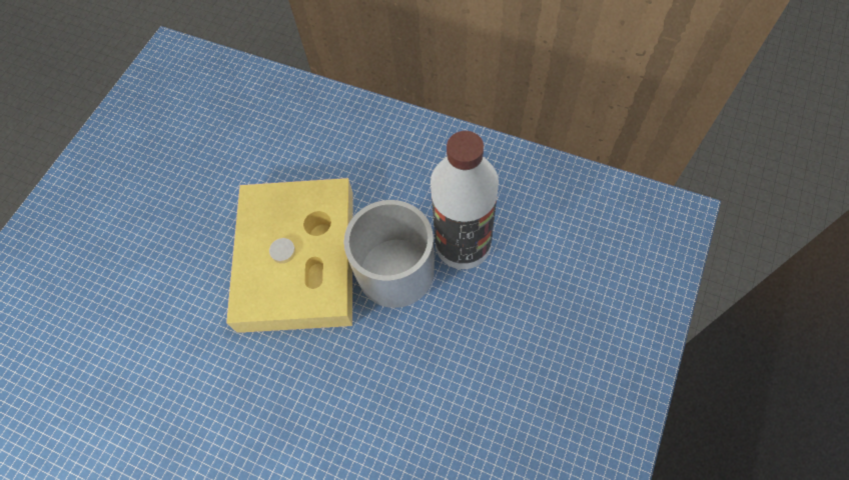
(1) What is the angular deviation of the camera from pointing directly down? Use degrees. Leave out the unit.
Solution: 26
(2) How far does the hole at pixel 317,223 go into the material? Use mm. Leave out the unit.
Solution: 31
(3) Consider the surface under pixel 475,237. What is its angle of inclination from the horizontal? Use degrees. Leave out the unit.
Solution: 90
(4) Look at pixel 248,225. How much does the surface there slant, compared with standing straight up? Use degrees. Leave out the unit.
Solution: 90
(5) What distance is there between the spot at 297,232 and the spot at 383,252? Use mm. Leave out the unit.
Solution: 93
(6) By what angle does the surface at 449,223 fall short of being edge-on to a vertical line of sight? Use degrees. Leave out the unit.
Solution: 0
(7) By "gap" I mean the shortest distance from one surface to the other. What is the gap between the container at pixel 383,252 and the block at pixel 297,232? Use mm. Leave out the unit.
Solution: 5
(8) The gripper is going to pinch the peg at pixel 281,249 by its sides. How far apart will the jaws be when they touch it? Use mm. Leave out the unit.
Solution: 25
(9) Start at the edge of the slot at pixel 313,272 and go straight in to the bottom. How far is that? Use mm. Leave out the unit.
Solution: 18
